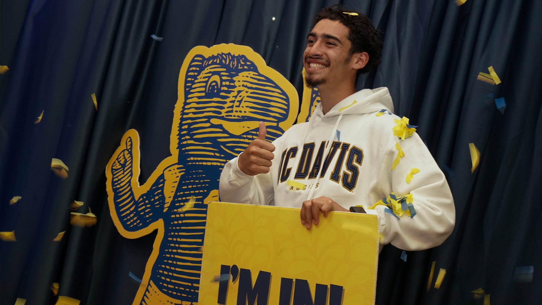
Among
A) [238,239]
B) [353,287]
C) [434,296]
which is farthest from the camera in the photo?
[434,296]

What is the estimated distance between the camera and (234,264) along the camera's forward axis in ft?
4.04

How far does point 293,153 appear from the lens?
1532mm

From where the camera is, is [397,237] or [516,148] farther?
[516,148]

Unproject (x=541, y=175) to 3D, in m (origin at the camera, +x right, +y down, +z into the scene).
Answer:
(0.82, 0.07, 1.41)

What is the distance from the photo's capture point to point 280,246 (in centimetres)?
116

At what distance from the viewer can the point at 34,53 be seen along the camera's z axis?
2164mm

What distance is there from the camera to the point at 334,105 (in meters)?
1.59

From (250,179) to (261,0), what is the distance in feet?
3.05

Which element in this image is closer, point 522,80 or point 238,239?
point 238,239

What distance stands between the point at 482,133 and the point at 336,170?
1.74ft

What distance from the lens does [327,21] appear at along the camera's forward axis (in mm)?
1652

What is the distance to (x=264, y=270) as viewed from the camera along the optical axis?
1.17 meters

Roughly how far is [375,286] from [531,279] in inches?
25.4

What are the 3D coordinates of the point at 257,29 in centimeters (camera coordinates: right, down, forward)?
(-6, -53, 200)

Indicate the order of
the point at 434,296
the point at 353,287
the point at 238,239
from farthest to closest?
1. the point at 434,296
2. the point at 238,239
3. the point at 353,287

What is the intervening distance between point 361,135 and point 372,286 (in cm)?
51

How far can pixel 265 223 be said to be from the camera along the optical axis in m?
1.20

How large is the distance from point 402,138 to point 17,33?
6.00 feet

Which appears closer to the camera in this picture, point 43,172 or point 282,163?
point 282,163

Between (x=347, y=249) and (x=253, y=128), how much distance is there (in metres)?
0.92

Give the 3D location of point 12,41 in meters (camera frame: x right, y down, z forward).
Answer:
(-1.19, -0.51, 2.14)

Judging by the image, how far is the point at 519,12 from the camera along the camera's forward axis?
61.0 inches
